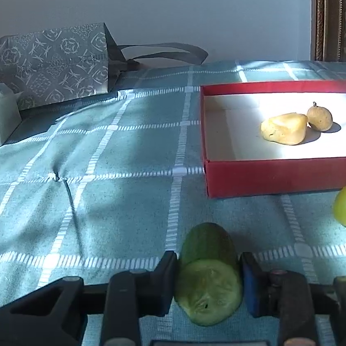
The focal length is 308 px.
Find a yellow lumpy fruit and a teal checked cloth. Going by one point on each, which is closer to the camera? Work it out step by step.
Yellow lumpy fruit: at (283, 129), depth ≈ 29.2 cm
Teal checked cloth: at (63, 152), depth ≈ 32.2 cm
Compare the depths: 29.2 < 32.2
Answer: yellow lumpy fruit
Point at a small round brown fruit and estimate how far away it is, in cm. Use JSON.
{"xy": [319, 117], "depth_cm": 31.1}
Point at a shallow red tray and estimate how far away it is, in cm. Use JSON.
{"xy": [343, 173], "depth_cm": 23.0}
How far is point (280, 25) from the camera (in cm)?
67.0
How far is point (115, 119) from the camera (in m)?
0.39
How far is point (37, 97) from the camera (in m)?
0.43
